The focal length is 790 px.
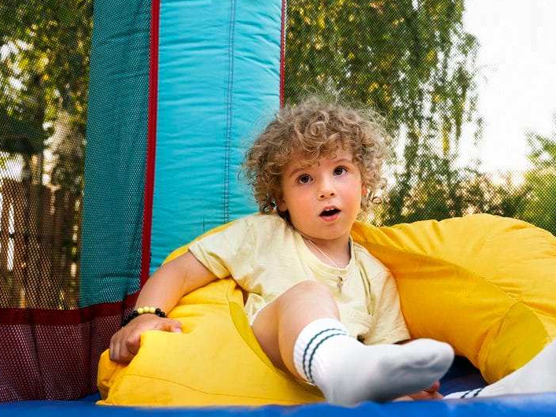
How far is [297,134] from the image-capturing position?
145cm

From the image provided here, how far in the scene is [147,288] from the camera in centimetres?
135

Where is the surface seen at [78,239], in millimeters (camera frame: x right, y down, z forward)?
(-409, 63, 1647)

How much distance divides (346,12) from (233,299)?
3.51 feet

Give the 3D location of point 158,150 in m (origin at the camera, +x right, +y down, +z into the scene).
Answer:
(-0.26, -0.13, 1.74)

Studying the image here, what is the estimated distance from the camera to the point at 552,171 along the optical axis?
77.8 inches

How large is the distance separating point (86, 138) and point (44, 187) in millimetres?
211

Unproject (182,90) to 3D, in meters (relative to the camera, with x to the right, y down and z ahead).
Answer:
(-0.21, -0.26, 1.77)

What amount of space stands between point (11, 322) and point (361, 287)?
0.61m

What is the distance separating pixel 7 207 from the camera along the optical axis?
1.42 m

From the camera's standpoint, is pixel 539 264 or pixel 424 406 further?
pixel 539 264

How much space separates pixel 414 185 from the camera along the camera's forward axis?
81.0 inches

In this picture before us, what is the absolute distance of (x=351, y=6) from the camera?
2136 mm

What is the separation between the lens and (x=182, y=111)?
5.76 ft

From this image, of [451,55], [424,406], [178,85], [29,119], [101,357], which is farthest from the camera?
[451,55]

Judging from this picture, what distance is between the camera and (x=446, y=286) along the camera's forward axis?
134 cm

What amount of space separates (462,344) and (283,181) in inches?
17.4

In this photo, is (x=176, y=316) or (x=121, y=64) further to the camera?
(x=121, y=64)

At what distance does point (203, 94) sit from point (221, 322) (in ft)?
2.25

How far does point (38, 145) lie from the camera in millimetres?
1532

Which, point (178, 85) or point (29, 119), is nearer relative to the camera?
point (29, 119)

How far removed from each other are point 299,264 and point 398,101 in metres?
0.86

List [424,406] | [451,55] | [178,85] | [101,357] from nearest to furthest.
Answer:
[424,406]
[101,357]
[178,85]
[451,55]
